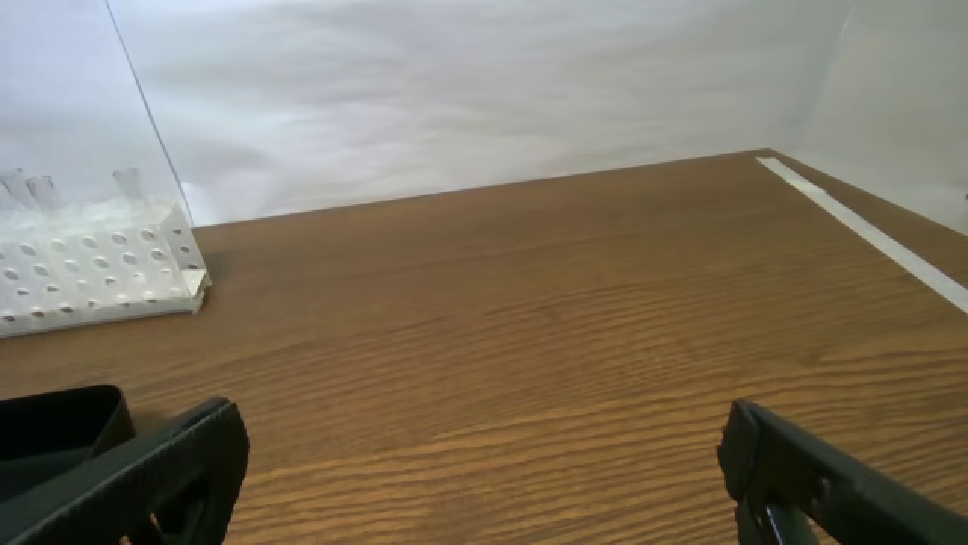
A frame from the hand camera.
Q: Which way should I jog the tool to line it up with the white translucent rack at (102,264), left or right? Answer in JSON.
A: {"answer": "left"}
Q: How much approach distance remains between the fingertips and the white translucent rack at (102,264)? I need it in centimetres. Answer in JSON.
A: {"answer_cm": 25.8}
